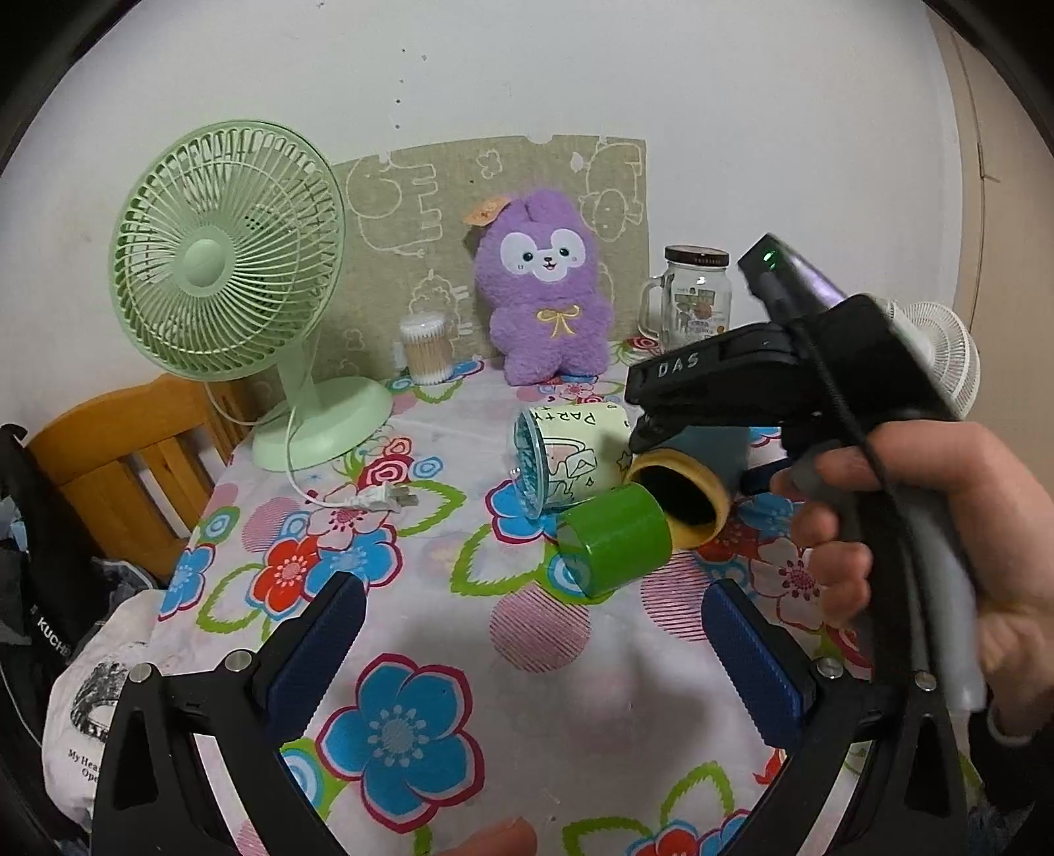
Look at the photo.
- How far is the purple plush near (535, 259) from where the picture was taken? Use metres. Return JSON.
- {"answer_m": 0.38}
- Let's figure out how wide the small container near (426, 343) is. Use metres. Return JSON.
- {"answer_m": 0.05}
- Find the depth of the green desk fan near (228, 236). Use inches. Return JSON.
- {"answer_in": 8}
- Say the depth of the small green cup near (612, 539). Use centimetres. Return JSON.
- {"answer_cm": 19}
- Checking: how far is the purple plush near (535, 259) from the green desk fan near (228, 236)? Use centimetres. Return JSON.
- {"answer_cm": 29}
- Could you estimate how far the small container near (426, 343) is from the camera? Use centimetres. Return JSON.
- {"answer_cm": 44}
